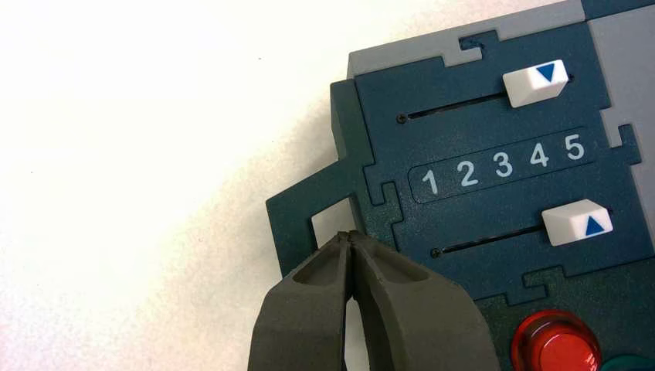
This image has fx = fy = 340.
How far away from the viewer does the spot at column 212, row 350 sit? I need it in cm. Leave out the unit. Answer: 21.6
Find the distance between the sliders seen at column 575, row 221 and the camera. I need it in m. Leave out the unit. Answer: 0.120
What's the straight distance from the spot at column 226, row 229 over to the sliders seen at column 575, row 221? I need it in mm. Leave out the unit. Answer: 184
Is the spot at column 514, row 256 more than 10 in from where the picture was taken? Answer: no
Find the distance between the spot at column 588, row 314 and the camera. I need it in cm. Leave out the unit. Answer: 13.3
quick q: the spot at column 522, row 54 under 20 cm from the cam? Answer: yes
